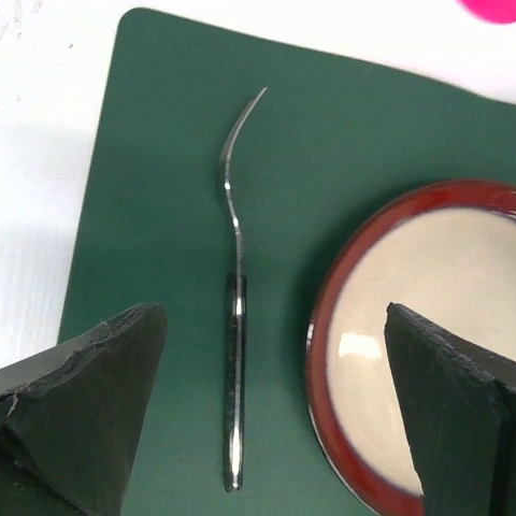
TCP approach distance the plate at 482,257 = 3 inches
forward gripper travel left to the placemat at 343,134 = 5 inches
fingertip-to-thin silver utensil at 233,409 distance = 4 inches
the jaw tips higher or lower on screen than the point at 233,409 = higher
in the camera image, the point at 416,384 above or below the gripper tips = below
